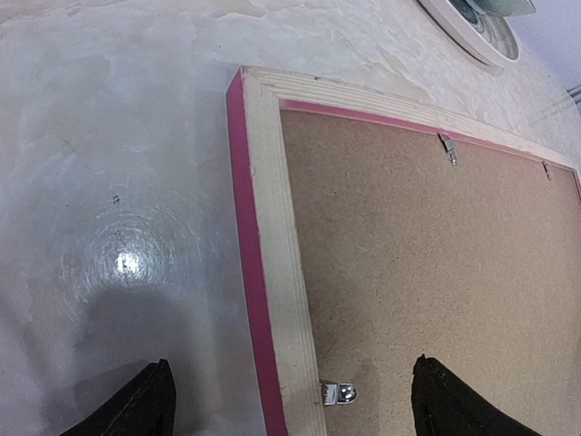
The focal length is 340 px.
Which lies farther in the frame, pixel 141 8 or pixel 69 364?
pixel 141 8

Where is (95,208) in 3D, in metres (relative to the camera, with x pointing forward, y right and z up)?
(0.101, -0.066, 0.003)

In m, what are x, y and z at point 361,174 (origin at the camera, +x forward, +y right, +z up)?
(0.140, 0.030, 0.019)

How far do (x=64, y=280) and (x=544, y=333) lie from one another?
0.290 metres

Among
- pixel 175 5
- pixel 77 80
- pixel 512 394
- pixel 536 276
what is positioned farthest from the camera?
pixel 536 276

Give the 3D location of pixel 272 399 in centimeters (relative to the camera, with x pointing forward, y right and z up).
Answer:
(10.1, -0.6, -6.0)

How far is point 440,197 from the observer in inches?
6.35

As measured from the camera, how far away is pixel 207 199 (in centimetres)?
12.0

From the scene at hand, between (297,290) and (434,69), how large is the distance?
205mm

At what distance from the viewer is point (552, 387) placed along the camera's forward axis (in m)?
0.186

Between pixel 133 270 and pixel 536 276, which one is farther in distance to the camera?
pixel 536 276

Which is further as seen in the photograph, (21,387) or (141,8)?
(141,8)

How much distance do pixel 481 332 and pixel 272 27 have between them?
19.7 centimetres

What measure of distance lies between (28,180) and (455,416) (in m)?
0.147

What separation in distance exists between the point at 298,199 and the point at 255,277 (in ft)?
0.108

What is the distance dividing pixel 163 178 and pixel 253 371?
0.077 m

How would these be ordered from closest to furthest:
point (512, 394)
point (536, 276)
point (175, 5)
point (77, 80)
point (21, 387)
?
point (21, 387), point (77, 80), point (175, 5), point (512, 394), point (536, 276)

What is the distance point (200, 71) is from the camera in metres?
0.132

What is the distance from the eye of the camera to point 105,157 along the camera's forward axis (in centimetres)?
10.6

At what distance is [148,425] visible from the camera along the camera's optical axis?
2.96 inches

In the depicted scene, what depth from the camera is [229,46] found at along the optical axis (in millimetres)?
141

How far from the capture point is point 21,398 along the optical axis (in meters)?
0.072

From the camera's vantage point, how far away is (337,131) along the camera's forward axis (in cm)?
14.0
